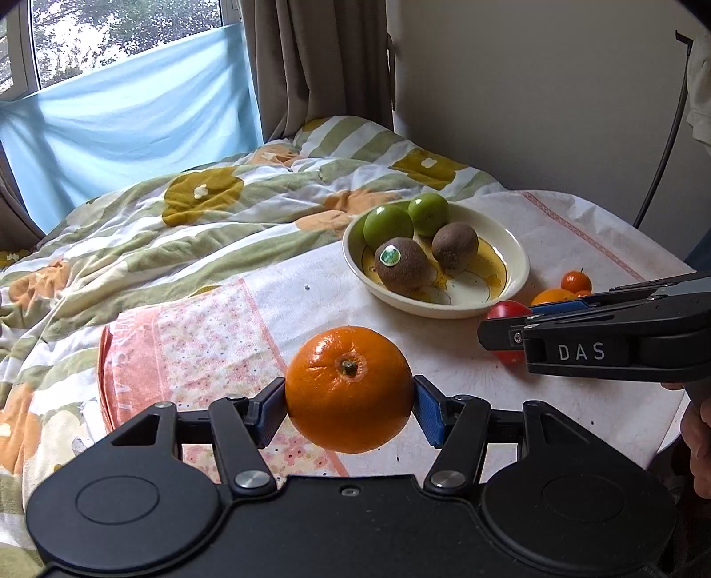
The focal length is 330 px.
Question: Using depth, how far is the point at column 328, row 294 from the point at column 217, row 435?
A: 10.3 inches B: 2.4 inches C: 5.0 inches
Answer: A

Question: Could you estimate how far the point at column 328, row 294 is from the camera?
A: 4.4 inches B: 7.6 inches C: 13.3 inches
Answer: C

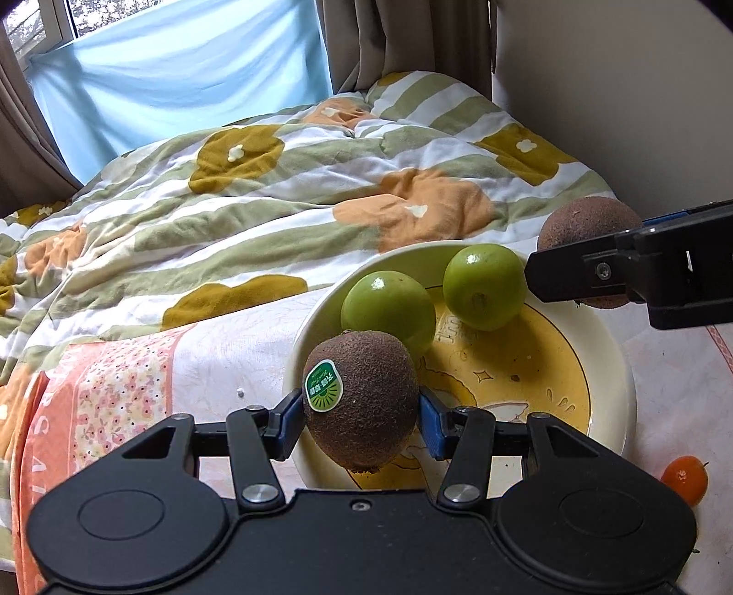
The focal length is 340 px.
Question: Using depth, how far is the point at column 560, row 440 from the point at column 92, row 157?
A: 64.9 inches B: 33.5 inches C: 125.8 inches
Answer: A

Question: Could you estimate how far the point at column 421, row 270 is from the camera?
A: 9.0 inches B: 5.9 inches
Answer: A

